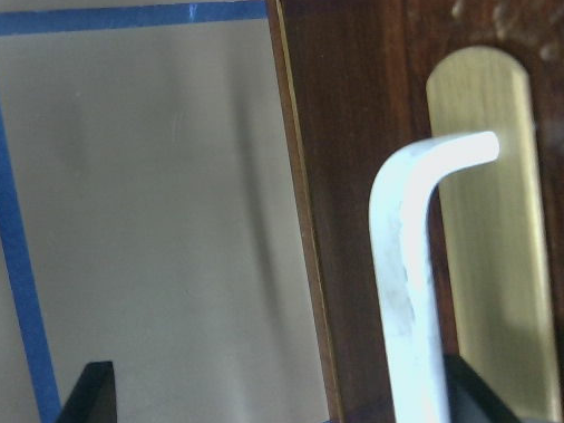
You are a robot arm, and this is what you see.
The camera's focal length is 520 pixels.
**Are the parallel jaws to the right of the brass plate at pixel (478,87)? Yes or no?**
No

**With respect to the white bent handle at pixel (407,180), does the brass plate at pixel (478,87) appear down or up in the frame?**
Up

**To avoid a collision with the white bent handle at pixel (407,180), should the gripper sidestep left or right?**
Left

